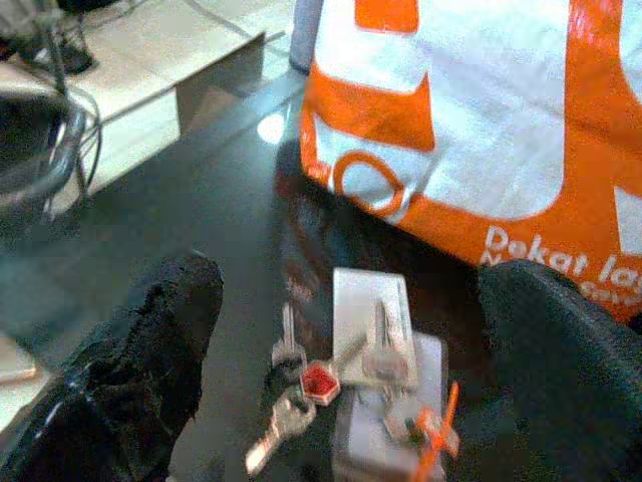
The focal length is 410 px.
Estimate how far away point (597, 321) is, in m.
0.068
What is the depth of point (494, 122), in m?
0.216
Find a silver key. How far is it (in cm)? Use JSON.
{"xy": [291, 421], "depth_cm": 22.2}
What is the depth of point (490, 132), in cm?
22.0
